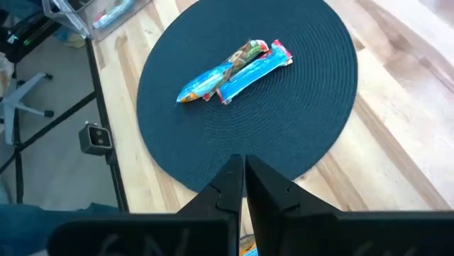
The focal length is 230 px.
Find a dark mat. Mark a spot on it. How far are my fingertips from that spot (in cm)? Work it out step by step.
Where the fingertips would meet: at (248, 165), depth ≈ 10.9 cm
Dark mat: at (298, 135), depth ≈ 32.2 cm
Forward = object depth − fingertip depth = 32.2 − 10.9 = 21.3 cm
Right of the fingertips ≈ 9.1 cm
Down from the fingertips ≈ -0.6 cm
Total distance = √(forward² + right² + down²) = √(21.3² + 9.1² + (-0.6)²) = 23.2 cm
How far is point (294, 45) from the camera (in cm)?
36.2
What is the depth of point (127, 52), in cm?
50.6
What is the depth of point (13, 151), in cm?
196.1
